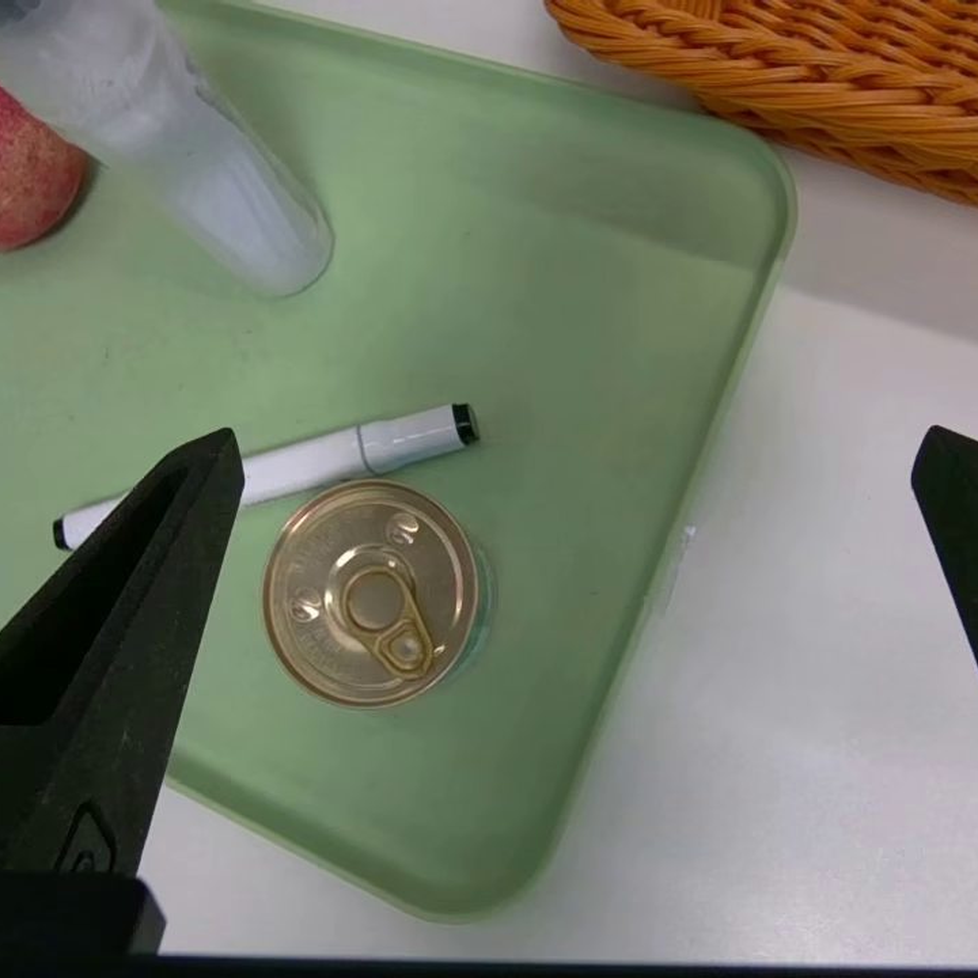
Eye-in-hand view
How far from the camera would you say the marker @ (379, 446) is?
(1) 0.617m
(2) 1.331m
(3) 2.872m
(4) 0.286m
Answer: 4
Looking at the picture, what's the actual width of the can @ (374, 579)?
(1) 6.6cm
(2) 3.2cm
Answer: 1
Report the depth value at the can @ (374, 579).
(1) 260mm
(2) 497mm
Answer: 1
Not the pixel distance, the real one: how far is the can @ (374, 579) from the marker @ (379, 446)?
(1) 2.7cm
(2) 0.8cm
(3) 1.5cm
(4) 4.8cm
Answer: 4
